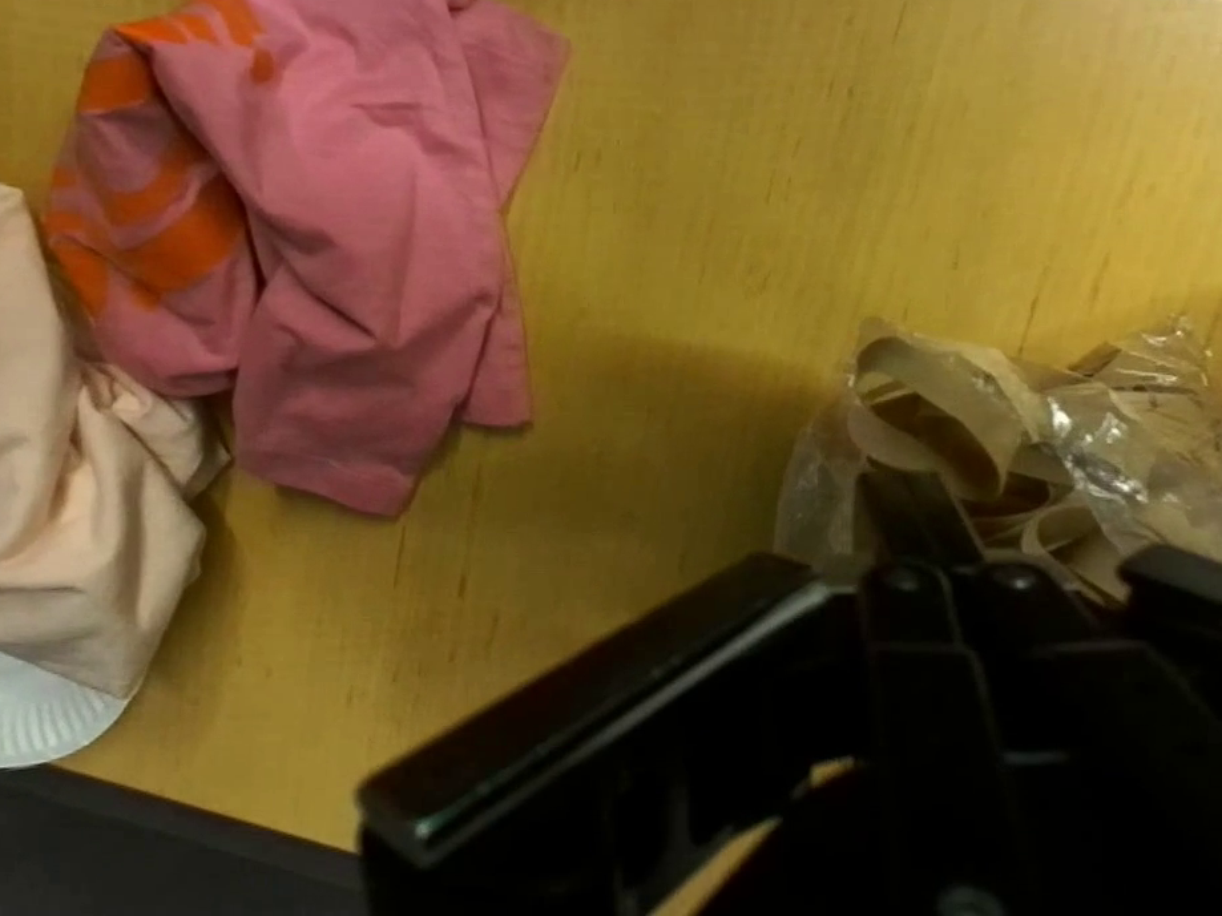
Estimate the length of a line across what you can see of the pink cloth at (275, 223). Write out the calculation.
True span ≈ 16.9 cm
Edge pixels: (51, 201), (507, 246)
Apparent span = √((507 − 51)² + (246 − 201)²) = 458 px
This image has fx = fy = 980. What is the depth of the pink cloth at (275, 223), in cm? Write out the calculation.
Depth = focal length × true span / apparent span = 980 × 16.9 / 458 = 36.2 cm
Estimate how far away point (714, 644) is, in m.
0.109
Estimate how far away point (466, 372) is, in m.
0.397
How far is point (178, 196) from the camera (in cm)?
34.3
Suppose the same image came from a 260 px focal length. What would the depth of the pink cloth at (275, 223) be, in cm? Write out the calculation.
Depth = focal length × true span / apparent span = 260 × 16.9 / 458 = 9.6 cm
